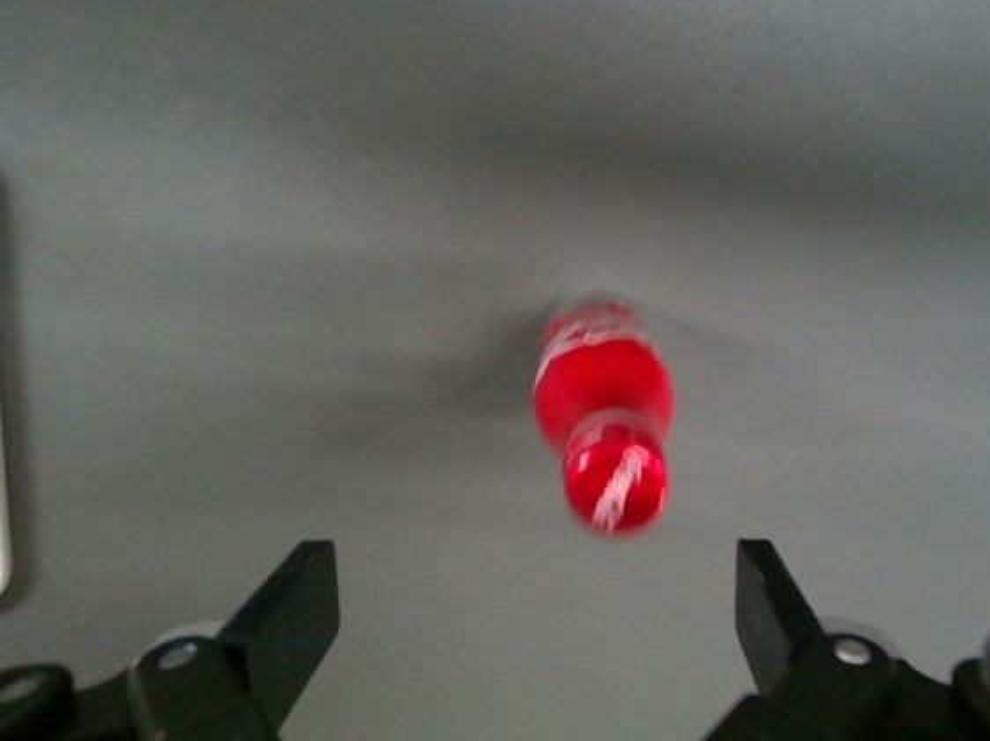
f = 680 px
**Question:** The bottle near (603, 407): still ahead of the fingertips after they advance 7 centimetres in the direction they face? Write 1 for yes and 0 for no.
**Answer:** 0

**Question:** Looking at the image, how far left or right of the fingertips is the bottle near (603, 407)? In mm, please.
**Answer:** Right 19 millimetres

